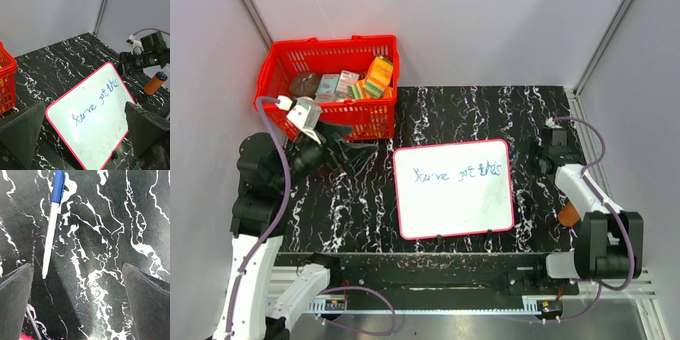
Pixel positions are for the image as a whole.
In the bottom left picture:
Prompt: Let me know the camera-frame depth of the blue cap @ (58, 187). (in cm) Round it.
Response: 21 cm.

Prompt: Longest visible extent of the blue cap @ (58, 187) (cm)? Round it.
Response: 4 cm.

